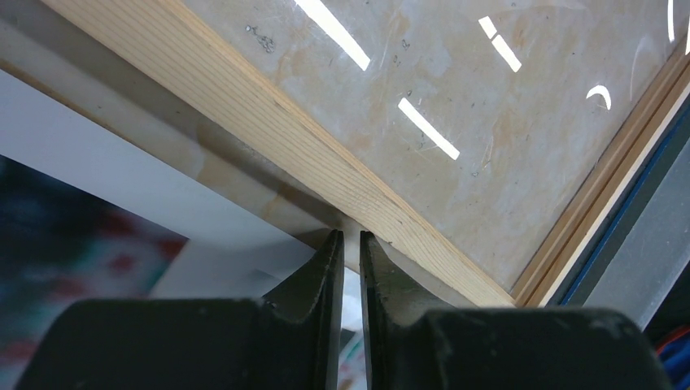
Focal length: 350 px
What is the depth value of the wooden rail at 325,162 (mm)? From the viewpoint of this photo, the wooden rail at 325,162 is 132 millimeters away.
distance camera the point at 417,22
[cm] The range from the camera to the point at 417,22 is 13.7 centimeters.
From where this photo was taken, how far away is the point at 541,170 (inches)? The distance from the camera to the point at 541,170 is 9.3 inches.
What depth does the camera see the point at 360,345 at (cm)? The depth of the point at 360,345 is 18.5 centimeters.
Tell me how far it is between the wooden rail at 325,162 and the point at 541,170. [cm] The point at 541,170 lies at a distance from the wooden rail at 325,162 of about 17.2 centimeters.
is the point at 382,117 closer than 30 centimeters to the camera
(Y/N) Y
